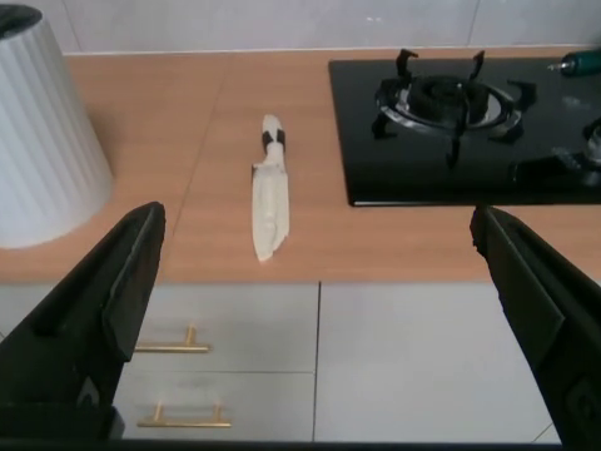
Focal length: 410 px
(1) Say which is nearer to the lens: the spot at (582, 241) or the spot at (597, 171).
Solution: spot at (582, 241)
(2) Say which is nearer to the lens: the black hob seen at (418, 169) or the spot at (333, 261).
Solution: spot at (333, 261)
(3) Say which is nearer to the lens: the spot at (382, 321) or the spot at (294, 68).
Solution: spot at (382, 321)
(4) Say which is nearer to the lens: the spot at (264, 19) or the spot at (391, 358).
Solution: spot at (391, 358)
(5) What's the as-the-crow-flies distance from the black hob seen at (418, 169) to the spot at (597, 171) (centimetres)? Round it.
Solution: 23
